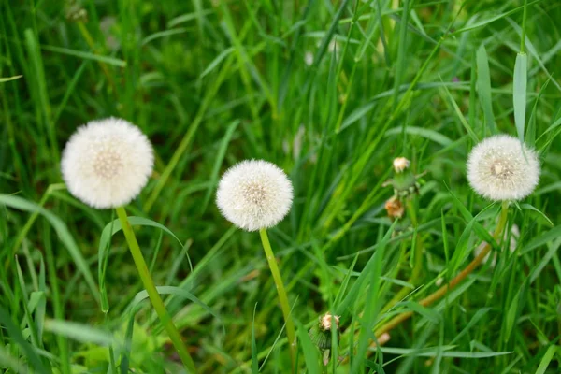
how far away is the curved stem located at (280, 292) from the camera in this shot 50.9 centimetres.
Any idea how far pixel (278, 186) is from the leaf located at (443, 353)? 13.4 centimetres.
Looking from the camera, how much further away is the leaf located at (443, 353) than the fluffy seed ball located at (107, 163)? 7.6 centimetres.
